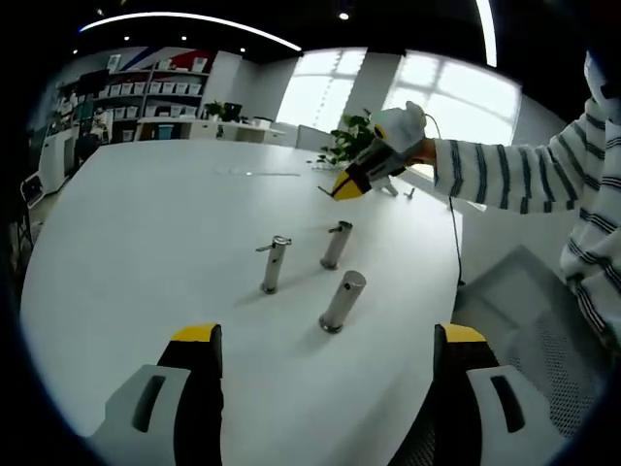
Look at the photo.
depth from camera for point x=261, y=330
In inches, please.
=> 6.5 in
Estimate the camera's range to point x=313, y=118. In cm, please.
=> 326.6 cm
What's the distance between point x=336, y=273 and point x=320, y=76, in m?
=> 4.093 m
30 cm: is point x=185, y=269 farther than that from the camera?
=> no
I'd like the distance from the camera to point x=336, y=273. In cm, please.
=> 27.3 cm
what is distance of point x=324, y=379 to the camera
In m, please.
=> 0.141 m
